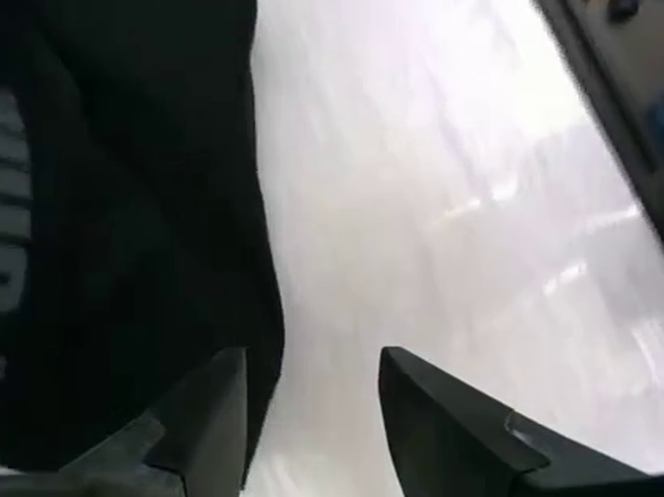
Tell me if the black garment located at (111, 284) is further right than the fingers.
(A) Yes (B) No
(B) No
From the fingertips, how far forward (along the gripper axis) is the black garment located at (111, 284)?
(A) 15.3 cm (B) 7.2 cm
(B) 7.2 cm
